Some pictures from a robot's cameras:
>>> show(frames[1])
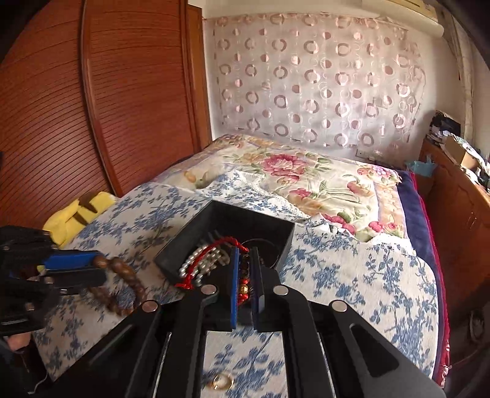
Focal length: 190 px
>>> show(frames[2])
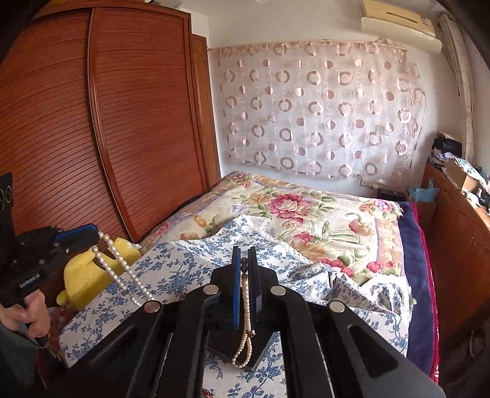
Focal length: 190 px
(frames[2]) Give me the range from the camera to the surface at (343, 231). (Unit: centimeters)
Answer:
90.9 cm
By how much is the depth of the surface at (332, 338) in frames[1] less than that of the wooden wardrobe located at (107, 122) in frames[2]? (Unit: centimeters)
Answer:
60.5 cm
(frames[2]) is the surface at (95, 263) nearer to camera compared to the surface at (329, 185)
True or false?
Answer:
true
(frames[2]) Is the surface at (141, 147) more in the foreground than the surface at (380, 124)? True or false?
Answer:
true
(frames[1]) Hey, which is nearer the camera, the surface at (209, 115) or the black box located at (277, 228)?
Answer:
the black box located at (277, 228)
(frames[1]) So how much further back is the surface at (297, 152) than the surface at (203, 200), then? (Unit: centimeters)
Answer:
84.9 cm
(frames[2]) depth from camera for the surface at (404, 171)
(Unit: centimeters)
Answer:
139.2 cm
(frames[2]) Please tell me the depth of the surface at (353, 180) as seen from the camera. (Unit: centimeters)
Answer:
177.8 cm
